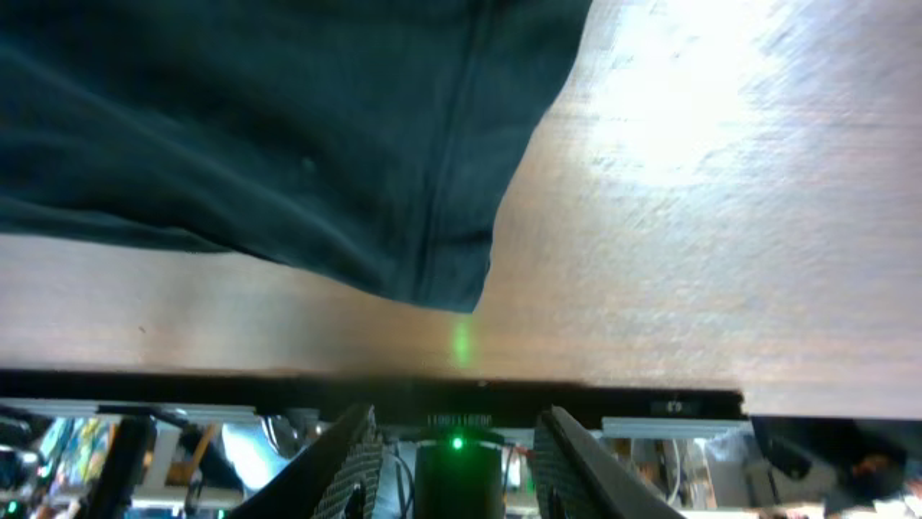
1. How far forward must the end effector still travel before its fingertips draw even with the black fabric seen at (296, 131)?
It's 5.9 centimetres.
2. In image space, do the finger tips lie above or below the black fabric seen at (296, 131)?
In the image, the finger tips are below the black fabric seen at (296, 131).
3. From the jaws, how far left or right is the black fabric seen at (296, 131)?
Roughly 4.5 centimetres left.
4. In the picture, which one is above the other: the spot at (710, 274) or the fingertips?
The spot at (710, 274) appears above the fingertips in the picture.
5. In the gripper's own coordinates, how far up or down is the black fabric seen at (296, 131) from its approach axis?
It's 4.9 centimetres up.
